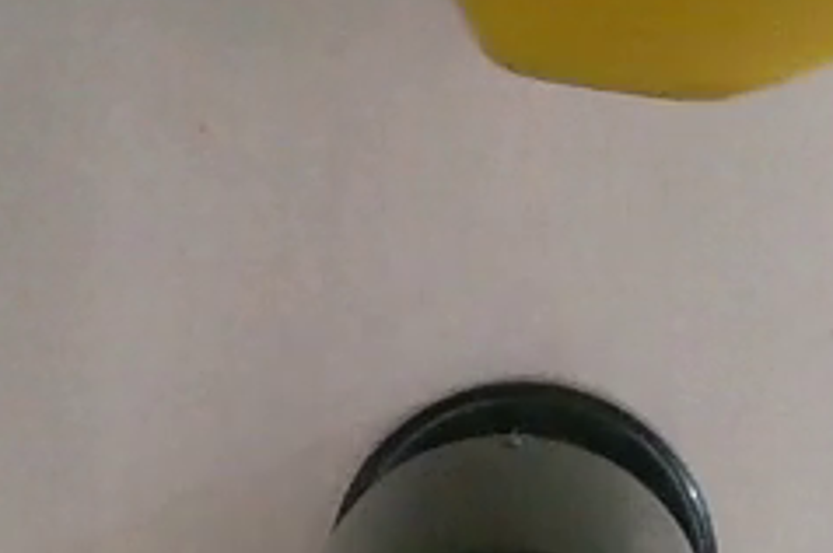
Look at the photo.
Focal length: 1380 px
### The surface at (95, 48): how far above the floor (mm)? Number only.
0

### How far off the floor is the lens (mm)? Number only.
136

